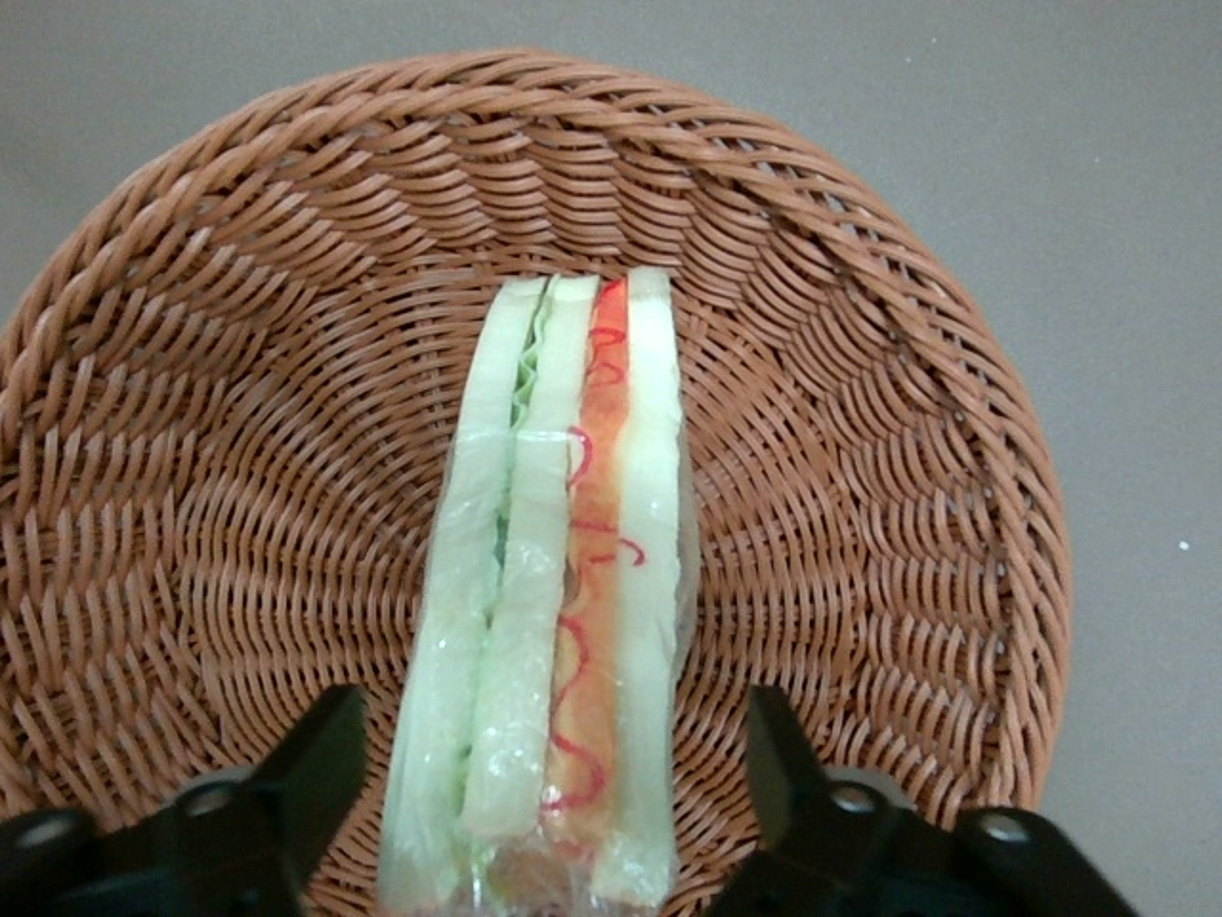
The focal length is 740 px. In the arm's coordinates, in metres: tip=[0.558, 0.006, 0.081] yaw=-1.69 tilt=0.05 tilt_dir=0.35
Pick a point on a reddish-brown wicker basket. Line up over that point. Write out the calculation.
Reddish-brown wicker basket: pixel (230, 381)
Going straight down, the gripper lands at: (561, 705)
Gap right in the picture ≈ -0.105 m
Gap up in the picture ≈ 0.072 m
Picture right, in the arm's axes = (cos(yaw), sin(yaw)) = (cos(-1.69), sin(-1.69)) = (-0.119, -0.993)
Picture up, in the arm's axes = (-sin(yaw), cos(yaw)) = (0.993, -0.119)
Move = gap right × picture right + gap up × picture up = -0.105 × (-0.119, -0.993) + 0.072 × (0.993, -0.119) = (0.084, 0.096) m
Goal = tip + move = (0.558, 0.006) + (0.084, 0.096) = (0.642, 0.102) m
Distance to move = √(0.084² + 0.096²) = 0.128 m
Lined up before the move (within 0.02 m)? 0.128 ≥ 0.02, so no
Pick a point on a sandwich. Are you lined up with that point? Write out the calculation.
Sandwich: pixel (554, 614)
Going straight down, the gripper lands at: (561, 705)
Gap right in the picture ≈ 0.002 m
Gap up in the picture ≈ 0.028 m
Picture right, in the arm's axes = (cos(yaw), sin(yaw)) = (cos(-1.69), sin(-1.69)) = (-0.119, -0.993)
Picture up, in the arm's axes = (-sin(yaw), cos(yaw)) = (0.993, -0.119)
Move = gap right × picture right + gap up × picture up = 0.002 × (-0.119, -0.993) + 0.028 × (0.993, -0.119) = (0.028, -0.005) m
Goal = tip + move = (0.558, 0.006) + (0.028, -0.005) = (0.586, 0.001) m
Distance to move = √(0.028² + (-0.005)²) = 0.028 m
Lined up (within 0.02 m)? 0.028 ≥ 0.02, so no
